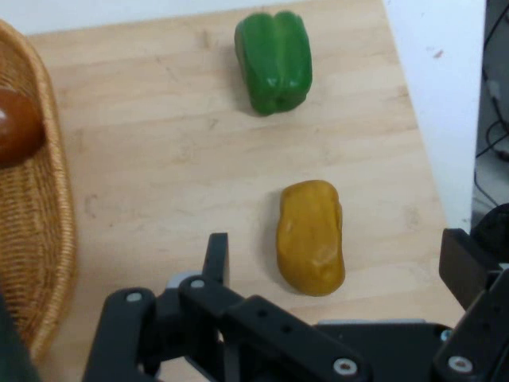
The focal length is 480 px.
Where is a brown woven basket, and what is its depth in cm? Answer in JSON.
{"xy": [37, 260], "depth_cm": 40.5}
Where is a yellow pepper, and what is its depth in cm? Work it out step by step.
Location: (310, 254)
Endpoints: (306, 181), (312, 294)
Size in the image = sqrt((312 - 306)^2 + (294 - 181)^2) = 113 px
Actual size ≈ 8.9 cm
Depth = focal length * actual size / size in the image = 480 * 8.9 / 113 = 37.8 cm
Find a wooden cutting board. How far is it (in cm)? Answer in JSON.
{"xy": [176, 163], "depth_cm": 44.4}
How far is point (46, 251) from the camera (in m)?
0.406
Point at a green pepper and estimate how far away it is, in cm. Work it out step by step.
Location: (273, 52)
Endpoints: (241, 67), (310, 54)
Size in the image = sqrt((310 - 241)^2 + (67 - 54)^2) = 70 px
Actual size ≈ 6.2 cm
Depth = focal length * actual size / size in the image = 480 * 6.2 / 70 = 42.5 cm
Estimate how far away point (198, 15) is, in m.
0.506
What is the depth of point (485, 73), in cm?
118.8
